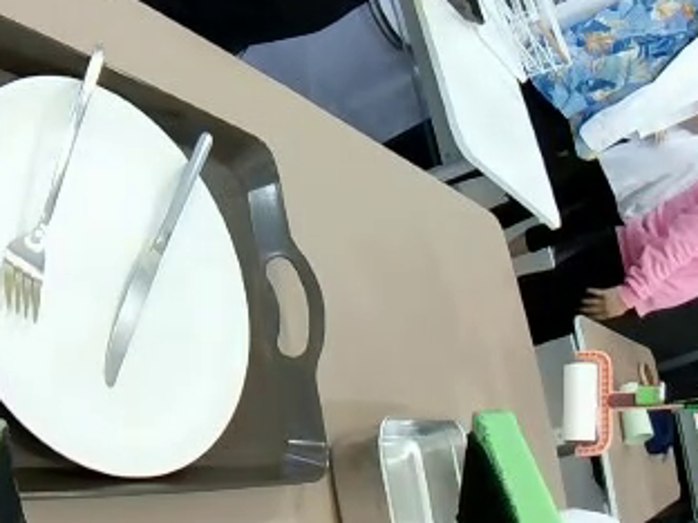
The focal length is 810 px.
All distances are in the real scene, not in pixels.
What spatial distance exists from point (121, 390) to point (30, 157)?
0.492 feet

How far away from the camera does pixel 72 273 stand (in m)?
0.464

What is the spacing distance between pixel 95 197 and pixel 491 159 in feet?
3.603

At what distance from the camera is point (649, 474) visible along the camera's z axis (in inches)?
96.04

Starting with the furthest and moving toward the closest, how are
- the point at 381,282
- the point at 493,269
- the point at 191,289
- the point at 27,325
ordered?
the point at 493,269, the point at 381,282, the point at 191,289, the point at 27,325

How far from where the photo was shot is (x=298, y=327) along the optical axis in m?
0.689

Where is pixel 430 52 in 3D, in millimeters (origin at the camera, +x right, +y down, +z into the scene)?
(152, -372, 1423)

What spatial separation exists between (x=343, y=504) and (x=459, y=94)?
96.9 centimetres

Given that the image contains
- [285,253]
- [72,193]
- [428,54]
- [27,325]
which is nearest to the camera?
[27,325]

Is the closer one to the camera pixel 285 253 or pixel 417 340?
pixel 285 253

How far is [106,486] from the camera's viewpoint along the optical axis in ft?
1.404

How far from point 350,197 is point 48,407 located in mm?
498

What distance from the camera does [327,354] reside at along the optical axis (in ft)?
2.330

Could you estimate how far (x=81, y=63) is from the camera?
1.648 feet

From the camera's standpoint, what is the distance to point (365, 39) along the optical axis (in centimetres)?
344.9

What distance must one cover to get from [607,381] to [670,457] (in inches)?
77.88

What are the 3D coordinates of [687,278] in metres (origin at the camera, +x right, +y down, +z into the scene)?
(0.976, 0.057, 2.204)

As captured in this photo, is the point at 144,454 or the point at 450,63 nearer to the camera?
the point at 144,454

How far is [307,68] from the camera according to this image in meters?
2.852

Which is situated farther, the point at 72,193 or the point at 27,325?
the point at 72,193

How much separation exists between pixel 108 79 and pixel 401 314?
0.447 m

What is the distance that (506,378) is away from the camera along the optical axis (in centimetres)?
110.8

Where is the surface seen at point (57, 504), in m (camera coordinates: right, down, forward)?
(-0.157, 0.136, 0.414)
